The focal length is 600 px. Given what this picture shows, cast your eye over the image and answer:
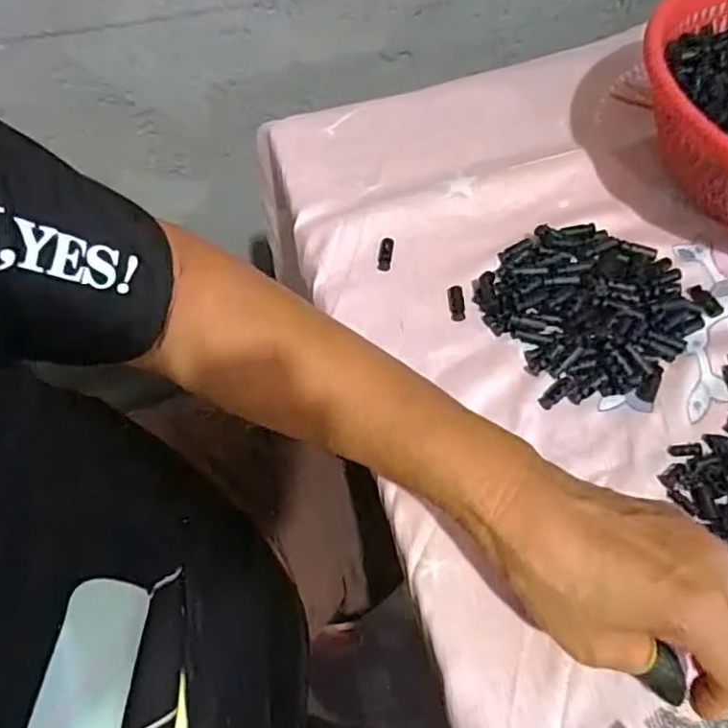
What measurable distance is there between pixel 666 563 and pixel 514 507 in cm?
6.3

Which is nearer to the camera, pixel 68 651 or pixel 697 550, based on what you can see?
pixel 68 651

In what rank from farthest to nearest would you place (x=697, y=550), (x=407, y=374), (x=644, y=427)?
1. (x=644, y=427)
2. (x=407, y=374)
3. (x=697, y=550)

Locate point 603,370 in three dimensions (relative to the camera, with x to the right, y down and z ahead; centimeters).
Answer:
(14.9, 0.4, 36.9)

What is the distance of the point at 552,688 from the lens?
0.965 ft

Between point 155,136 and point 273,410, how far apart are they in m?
0.628

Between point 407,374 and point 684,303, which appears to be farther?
point 684,303

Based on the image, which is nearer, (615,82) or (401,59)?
(615,82)

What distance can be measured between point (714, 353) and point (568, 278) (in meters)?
0.104

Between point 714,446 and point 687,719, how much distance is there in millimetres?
149

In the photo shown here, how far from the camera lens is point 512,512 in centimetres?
25.5

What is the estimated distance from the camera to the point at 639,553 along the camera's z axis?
0.797 feet

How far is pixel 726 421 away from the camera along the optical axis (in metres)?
0.360

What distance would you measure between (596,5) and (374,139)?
1.642 feet

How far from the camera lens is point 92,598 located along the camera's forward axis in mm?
218

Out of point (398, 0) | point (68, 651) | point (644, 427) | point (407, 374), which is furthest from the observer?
point (398, 0)

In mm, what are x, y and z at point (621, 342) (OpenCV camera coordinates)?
(162, -13, 374)

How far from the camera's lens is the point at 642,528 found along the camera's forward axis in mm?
250

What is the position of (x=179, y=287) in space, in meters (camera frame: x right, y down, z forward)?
(-0.094, -0.039, 0.307)

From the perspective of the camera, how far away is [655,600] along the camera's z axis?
233 millimetres

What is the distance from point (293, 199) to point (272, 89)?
1.292 feet

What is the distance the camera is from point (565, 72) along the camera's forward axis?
1.726 feet

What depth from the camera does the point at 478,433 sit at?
0.281m
